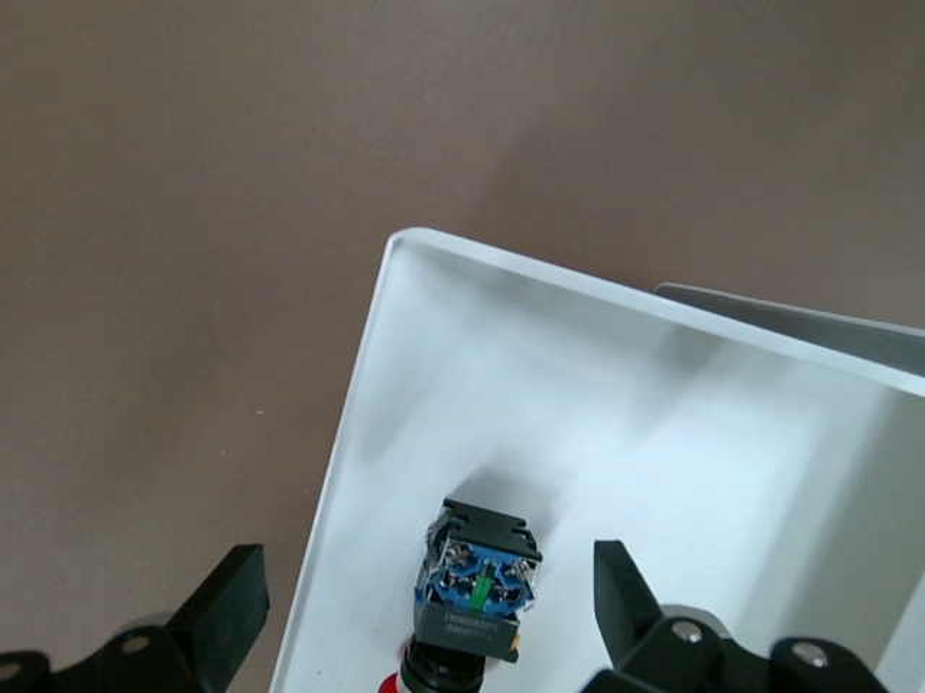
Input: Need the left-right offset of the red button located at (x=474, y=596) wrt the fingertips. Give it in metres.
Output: Something like 0.013m to the right.
